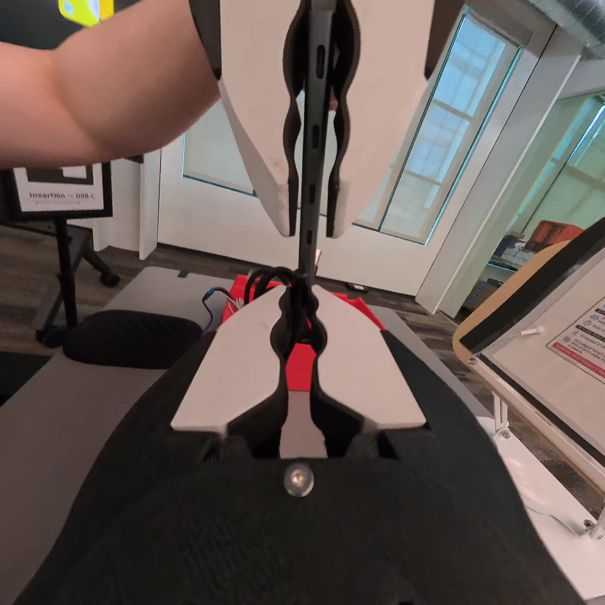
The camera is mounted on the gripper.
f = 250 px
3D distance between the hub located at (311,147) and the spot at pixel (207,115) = 291.3 cm
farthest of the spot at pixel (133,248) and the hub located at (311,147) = The spot at pixel (133,248)
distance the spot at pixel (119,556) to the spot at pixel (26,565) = 27.9 cm
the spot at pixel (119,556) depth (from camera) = 4.1 cm
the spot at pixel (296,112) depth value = 8.7 cm
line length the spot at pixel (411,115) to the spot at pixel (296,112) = 3.8 cm
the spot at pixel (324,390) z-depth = 7.2 cm
